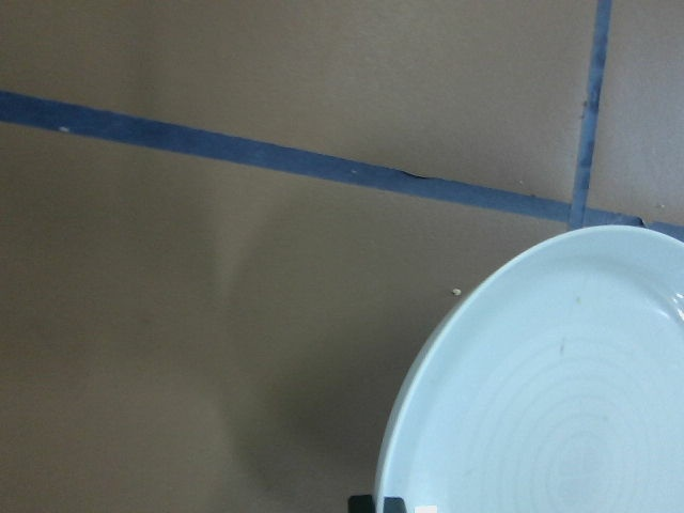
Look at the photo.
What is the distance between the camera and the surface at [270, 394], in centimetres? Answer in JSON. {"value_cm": 20.0}
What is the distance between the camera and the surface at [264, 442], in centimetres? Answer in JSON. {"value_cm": 20.1}
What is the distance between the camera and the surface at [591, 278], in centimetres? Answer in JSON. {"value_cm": 19.0}
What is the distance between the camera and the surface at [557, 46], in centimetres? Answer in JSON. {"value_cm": 24.2}
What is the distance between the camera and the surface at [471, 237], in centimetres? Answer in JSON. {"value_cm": 23.1}
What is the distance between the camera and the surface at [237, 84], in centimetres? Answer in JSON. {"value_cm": 18.6}
